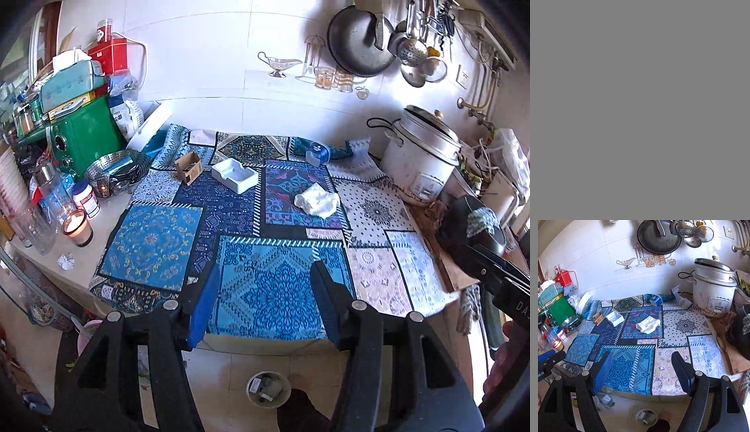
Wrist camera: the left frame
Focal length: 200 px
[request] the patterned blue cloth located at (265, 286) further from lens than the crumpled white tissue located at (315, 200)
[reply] nope
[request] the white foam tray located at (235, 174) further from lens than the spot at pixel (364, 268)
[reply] yep
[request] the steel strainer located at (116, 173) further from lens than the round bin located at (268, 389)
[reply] nope
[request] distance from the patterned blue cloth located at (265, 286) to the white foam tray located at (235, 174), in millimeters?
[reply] ~306 mm
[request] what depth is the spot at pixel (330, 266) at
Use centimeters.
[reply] ~36.0 cm
